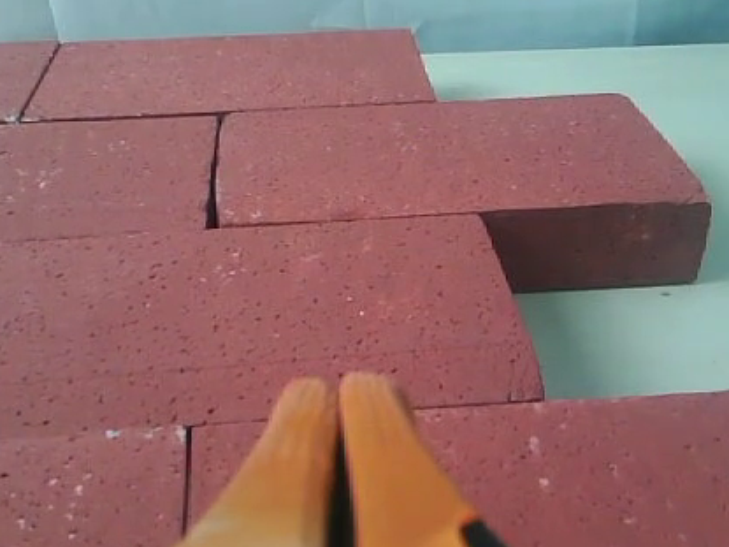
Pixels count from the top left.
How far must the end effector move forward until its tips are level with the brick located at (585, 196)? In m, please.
Roughly 0.288 metres
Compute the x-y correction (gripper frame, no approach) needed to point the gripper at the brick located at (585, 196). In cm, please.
Right 11.7 centimetres, then down 6.6 centimetres
